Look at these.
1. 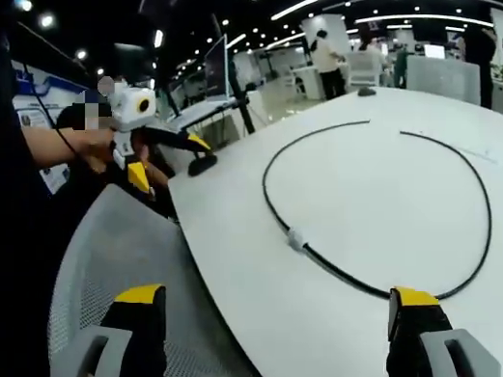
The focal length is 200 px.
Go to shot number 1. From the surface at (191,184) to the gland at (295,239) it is 0.369 meters.
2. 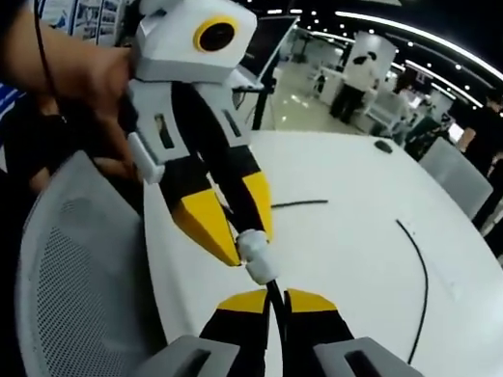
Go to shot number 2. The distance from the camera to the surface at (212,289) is 0.263 meters.
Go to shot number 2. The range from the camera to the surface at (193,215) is 0.098 meters.
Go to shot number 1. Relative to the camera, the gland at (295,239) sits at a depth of 0.260 meters.
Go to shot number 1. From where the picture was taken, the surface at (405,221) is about 0.223 meters away.
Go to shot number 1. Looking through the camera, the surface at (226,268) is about 0.272 meters away.
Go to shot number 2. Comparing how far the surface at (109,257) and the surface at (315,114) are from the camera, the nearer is the surface at (109,257).
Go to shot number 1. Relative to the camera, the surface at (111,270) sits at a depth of 0.204 meters.
